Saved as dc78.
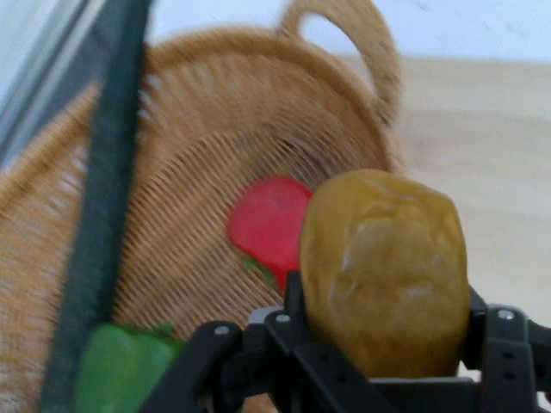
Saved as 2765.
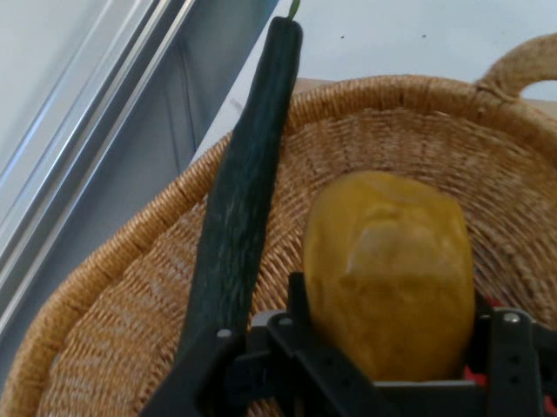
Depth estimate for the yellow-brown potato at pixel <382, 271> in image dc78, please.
133 mm.
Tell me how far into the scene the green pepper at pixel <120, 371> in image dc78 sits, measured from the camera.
329 mm.
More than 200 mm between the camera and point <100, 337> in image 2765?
Yes.
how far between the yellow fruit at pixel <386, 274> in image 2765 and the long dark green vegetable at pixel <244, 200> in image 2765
145 mm.
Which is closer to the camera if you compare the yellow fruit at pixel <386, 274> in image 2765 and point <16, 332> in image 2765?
The yellow fruit at pixel <386, 274> in image 2765.
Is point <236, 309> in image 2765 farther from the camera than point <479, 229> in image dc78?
No.
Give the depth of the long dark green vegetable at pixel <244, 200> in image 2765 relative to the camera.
271 mm.
